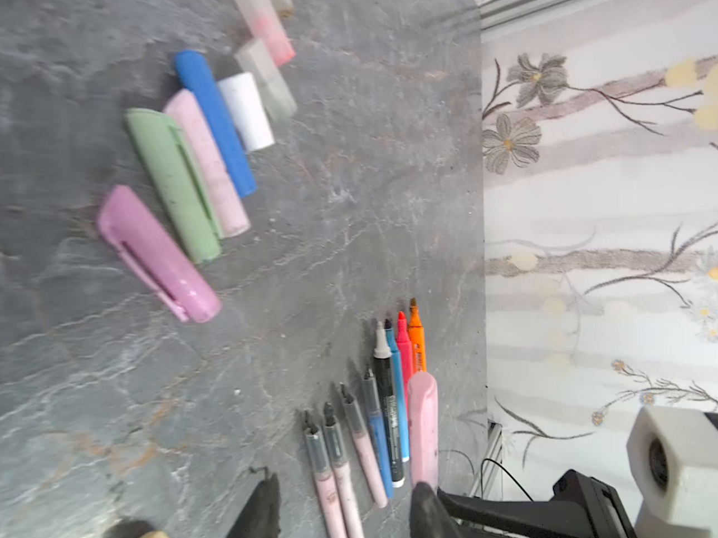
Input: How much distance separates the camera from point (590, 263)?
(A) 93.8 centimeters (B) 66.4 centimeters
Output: (B)
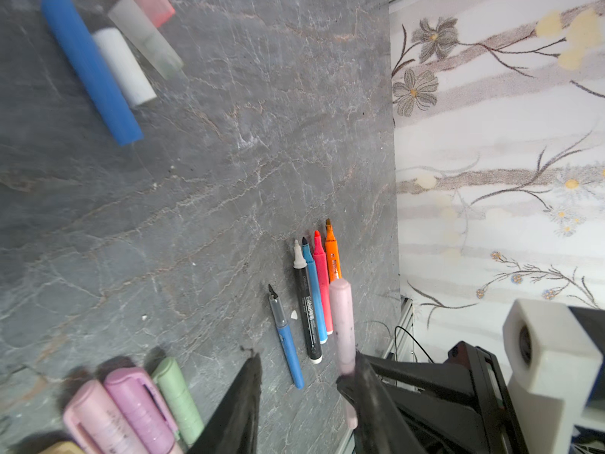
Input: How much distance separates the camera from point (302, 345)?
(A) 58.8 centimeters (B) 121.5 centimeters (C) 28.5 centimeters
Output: (C)
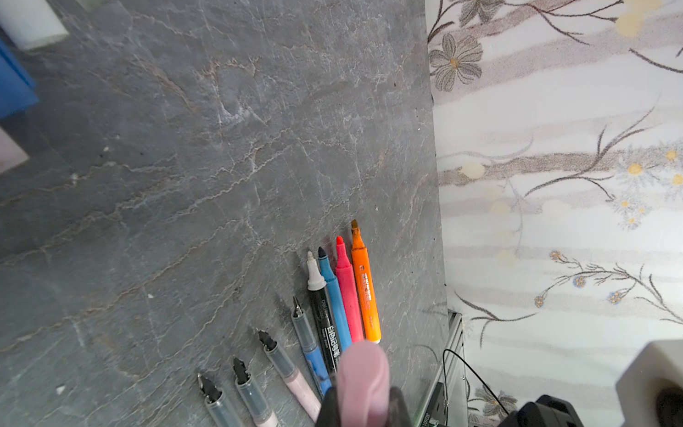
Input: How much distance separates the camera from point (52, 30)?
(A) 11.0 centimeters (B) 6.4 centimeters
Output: (A)
